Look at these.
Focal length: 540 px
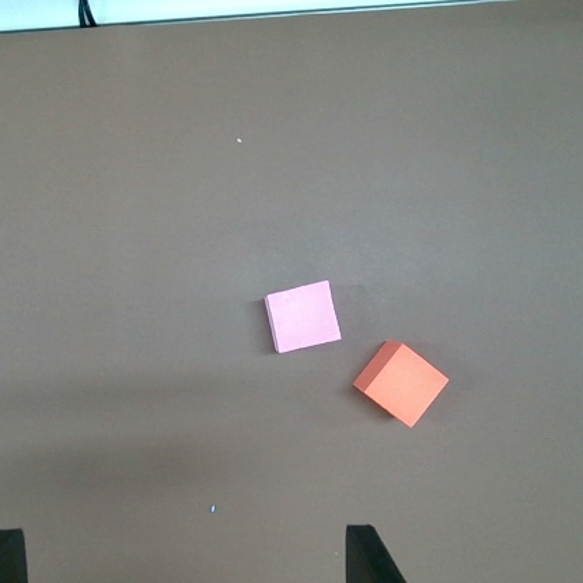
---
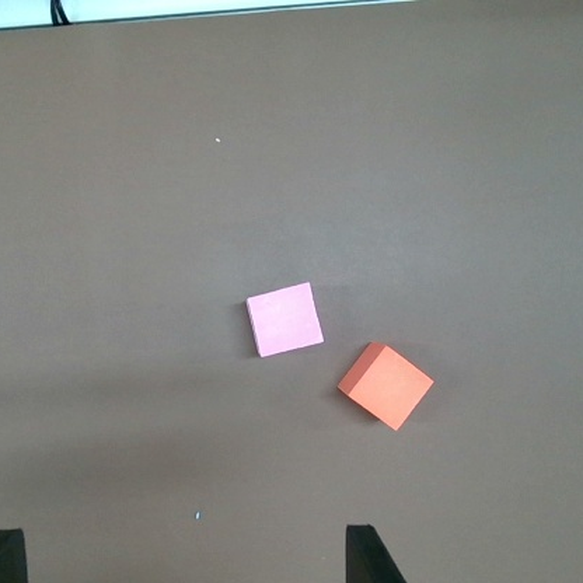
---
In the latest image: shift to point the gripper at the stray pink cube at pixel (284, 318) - Right 74 mm, up 36 mm
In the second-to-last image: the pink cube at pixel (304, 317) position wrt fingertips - Right 97 mm, up 37 mm, forward 382 mm
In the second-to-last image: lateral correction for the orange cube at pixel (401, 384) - Right 192 mm
